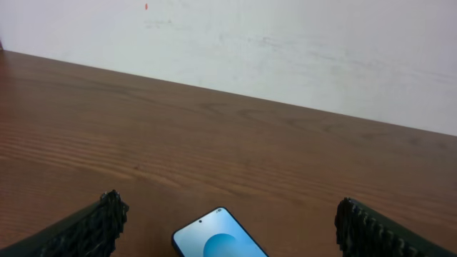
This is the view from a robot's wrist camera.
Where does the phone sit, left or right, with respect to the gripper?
Left

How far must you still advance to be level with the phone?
About 10.5 cm

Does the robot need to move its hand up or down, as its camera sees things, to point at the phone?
Down

